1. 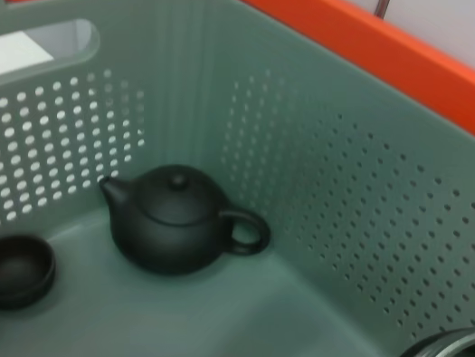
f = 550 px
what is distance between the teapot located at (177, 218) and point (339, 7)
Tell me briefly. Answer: Roughly 16.1 cm in a straight line.
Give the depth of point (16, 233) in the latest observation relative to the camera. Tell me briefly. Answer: Somewhere near 35.3 cm.
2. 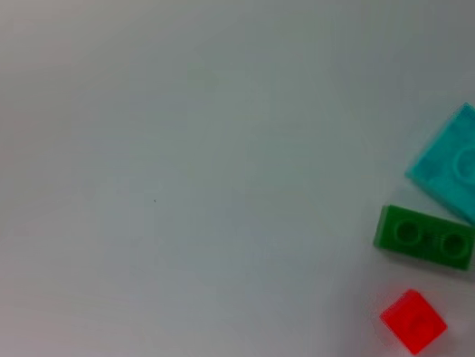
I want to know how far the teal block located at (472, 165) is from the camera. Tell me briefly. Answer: The depth is 19.6 cm.
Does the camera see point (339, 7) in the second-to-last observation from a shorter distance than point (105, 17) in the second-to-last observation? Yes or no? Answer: yes
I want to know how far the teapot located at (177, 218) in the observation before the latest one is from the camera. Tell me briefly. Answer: About 34.7 cm from the camera.
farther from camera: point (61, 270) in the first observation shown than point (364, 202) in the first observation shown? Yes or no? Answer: yes
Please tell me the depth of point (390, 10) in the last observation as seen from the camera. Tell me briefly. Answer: Close to 21.0 cm.
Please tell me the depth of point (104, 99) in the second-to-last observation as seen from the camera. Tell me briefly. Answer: 34.9 cm or so.
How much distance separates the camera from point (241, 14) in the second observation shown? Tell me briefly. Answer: Close to 21.2 cm.
